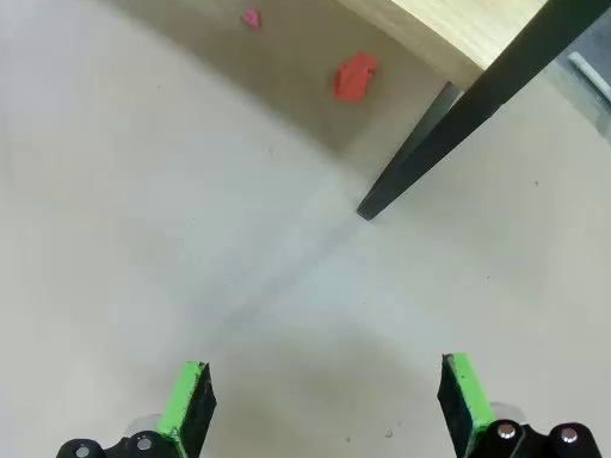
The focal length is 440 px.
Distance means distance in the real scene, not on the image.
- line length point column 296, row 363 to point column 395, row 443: 0.08 meters.
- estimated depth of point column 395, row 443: 0.24 meters.
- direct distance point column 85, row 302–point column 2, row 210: 0.10 meters.
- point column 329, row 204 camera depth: 0.26 meters.
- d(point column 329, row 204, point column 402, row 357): 0.10 meters.
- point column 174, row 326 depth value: 0.25 meters.
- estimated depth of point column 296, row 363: 0.24 meters.
